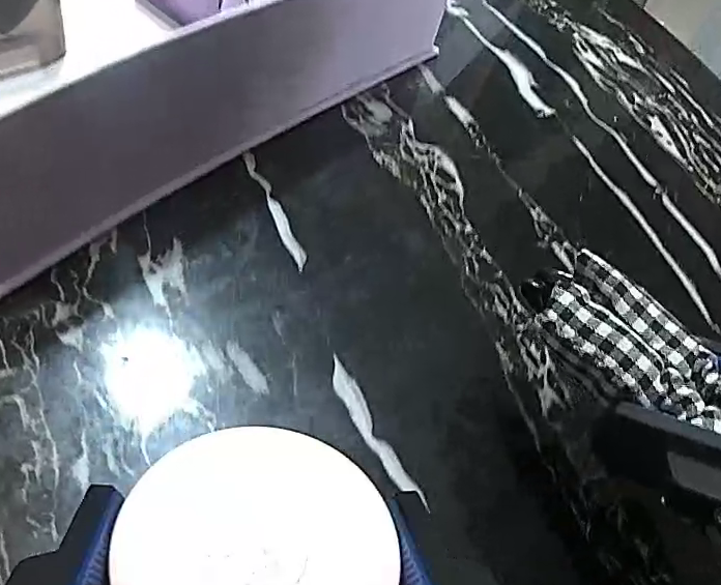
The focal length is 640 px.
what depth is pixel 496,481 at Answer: 0.169 m
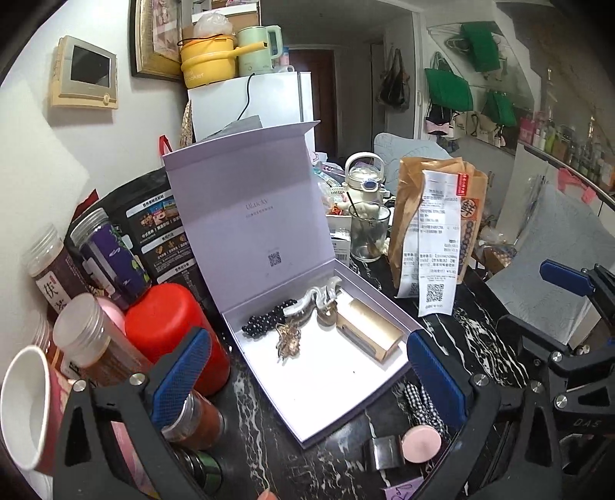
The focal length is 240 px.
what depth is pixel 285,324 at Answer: 0.366 m
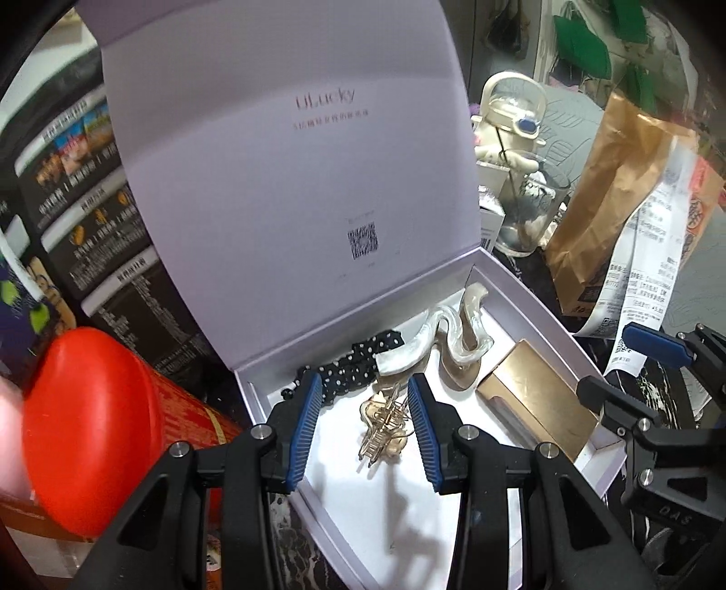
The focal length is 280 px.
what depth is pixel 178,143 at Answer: 0.096 m
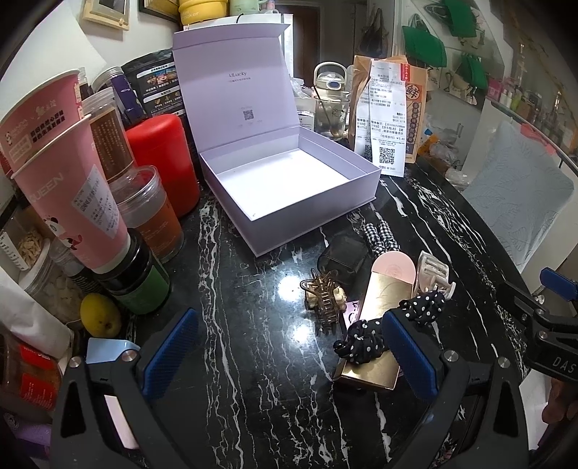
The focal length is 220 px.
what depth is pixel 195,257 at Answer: 0.276 m
